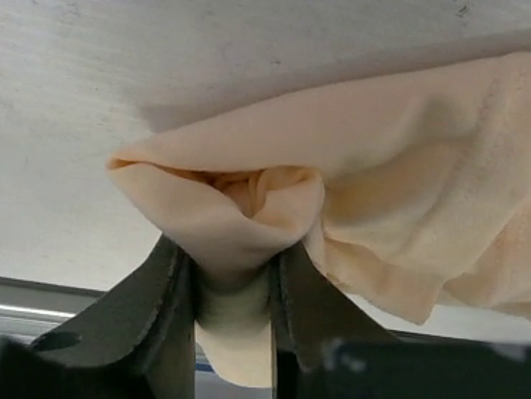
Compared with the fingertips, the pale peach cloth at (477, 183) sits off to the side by 5.4 cm to the right.
